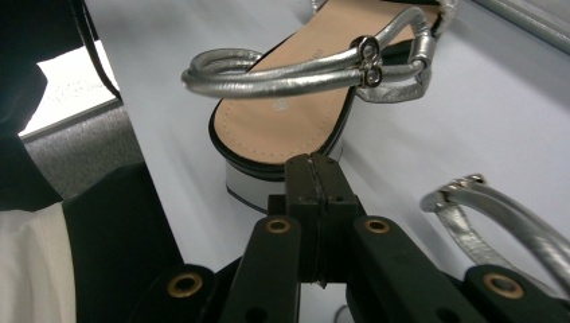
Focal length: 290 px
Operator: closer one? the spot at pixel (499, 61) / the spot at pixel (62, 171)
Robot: The spot at pixel (499, 61).
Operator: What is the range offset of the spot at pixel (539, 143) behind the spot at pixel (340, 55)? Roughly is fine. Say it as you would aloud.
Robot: Seven centimetres.
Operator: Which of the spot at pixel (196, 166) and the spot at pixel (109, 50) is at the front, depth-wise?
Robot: The spot at pixel (196, 166).
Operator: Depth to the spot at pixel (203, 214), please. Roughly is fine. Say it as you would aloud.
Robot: Fifteen centimetres.
